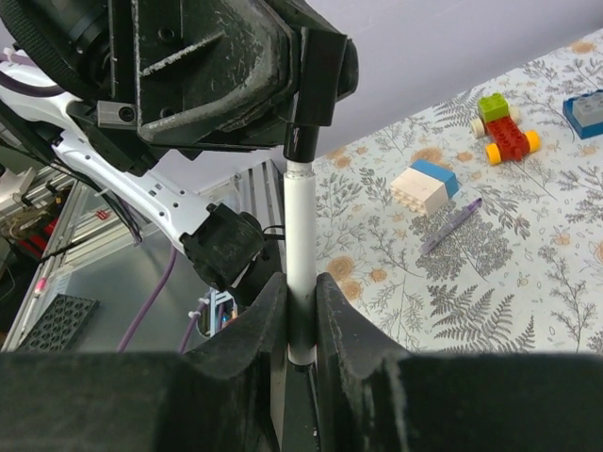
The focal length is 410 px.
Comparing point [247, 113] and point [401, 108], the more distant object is point [401, 108].
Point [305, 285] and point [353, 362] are 2.2 in apart.
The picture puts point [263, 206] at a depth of 27.5 in.
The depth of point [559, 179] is 19.1 in.
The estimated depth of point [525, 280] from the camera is 16.6 in.
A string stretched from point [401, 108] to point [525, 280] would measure 16.8 in.
